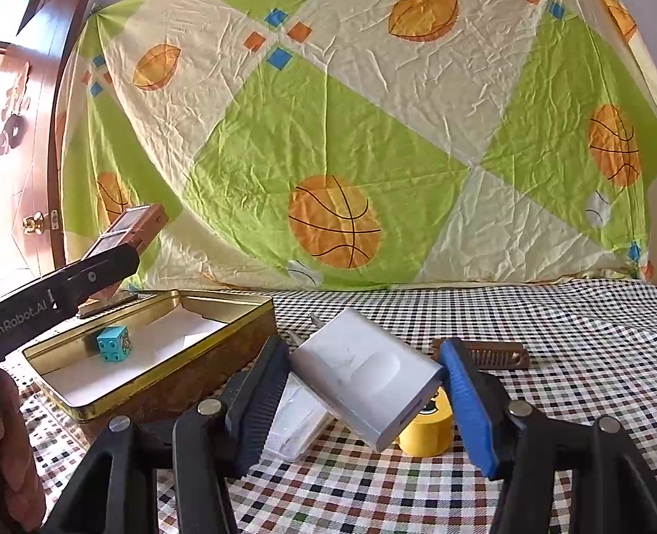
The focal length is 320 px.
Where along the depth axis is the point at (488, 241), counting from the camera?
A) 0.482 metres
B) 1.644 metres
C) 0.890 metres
A

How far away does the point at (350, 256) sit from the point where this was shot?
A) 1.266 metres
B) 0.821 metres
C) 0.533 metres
C

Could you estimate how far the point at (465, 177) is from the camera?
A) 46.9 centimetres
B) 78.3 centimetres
A

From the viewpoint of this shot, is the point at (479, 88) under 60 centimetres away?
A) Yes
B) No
A

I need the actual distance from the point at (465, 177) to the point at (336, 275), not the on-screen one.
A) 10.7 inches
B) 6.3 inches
A

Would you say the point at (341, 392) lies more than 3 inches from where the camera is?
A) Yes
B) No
A

